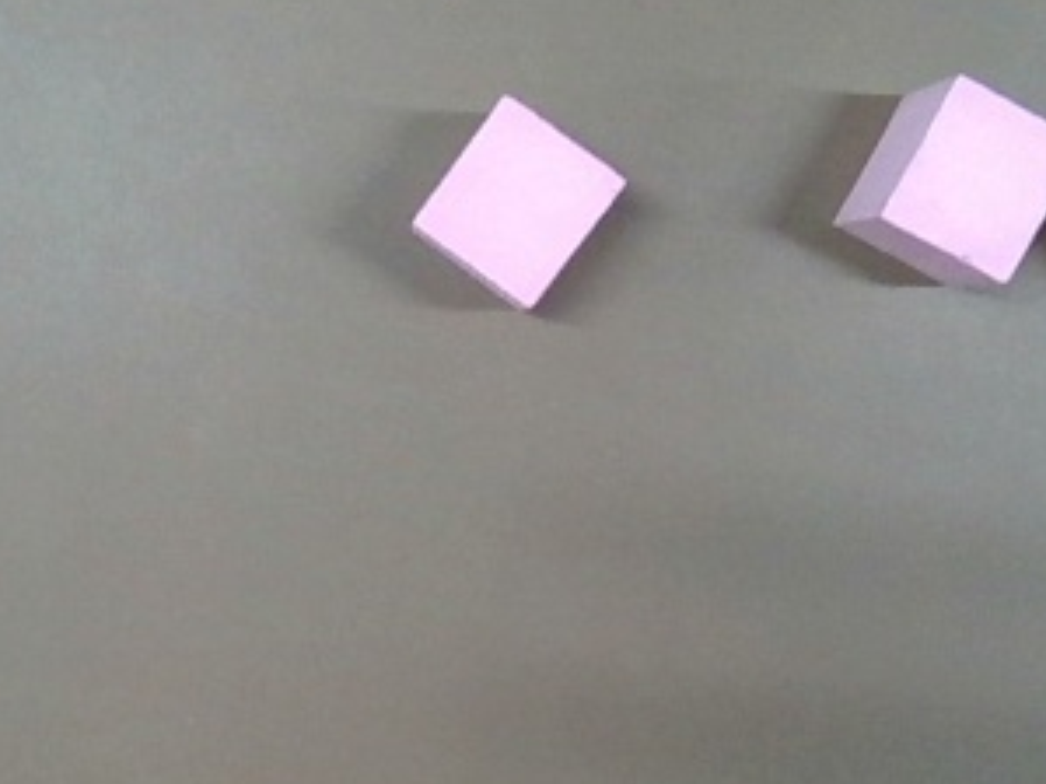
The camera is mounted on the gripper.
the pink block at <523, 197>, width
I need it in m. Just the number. 0.059
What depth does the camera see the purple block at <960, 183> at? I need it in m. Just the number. 0.538
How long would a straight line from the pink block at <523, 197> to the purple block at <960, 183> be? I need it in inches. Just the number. 6.9
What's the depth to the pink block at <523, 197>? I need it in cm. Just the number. 54.0
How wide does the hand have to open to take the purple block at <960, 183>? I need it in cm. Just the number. 7.2
